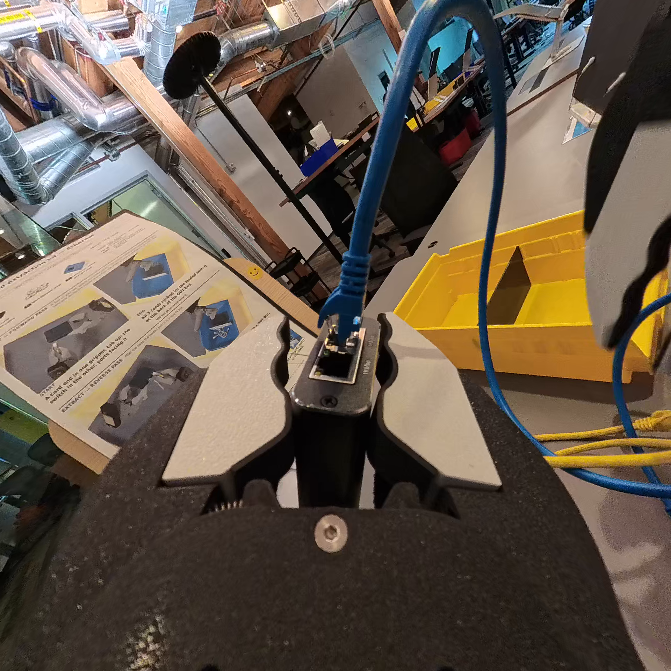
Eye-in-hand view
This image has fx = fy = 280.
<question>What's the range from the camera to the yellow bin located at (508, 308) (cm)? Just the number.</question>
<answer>42.1</answer>
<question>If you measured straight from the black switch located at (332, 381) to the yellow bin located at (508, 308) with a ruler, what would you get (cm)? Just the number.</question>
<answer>43.3</answer>
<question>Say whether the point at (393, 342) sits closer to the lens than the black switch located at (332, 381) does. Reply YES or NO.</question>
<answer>NO</answer>
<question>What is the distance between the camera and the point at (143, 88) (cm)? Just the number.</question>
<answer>239.0</answer>
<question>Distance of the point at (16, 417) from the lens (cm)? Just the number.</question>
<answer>469.7</answer>
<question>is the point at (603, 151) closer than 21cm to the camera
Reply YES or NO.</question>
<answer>YES</answer>
